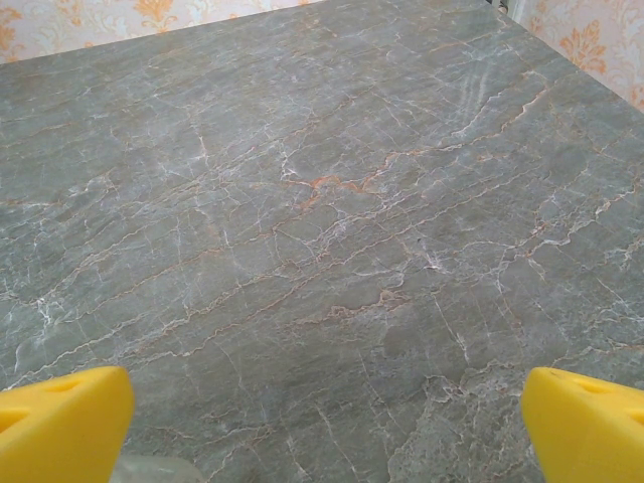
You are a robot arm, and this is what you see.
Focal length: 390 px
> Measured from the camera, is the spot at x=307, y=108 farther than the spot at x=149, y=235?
Yes
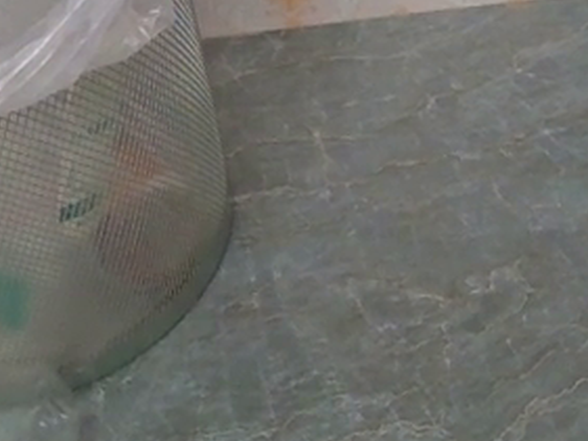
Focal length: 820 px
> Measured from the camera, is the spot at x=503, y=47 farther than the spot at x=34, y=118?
Yes
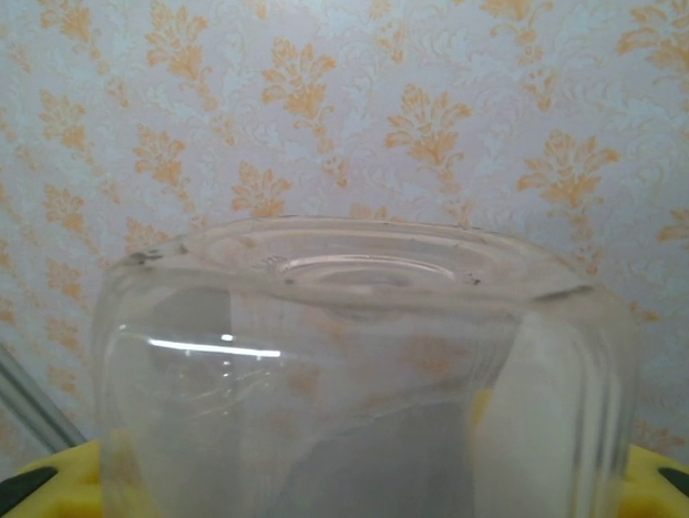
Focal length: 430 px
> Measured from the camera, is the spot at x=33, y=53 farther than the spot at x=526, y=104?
Yes
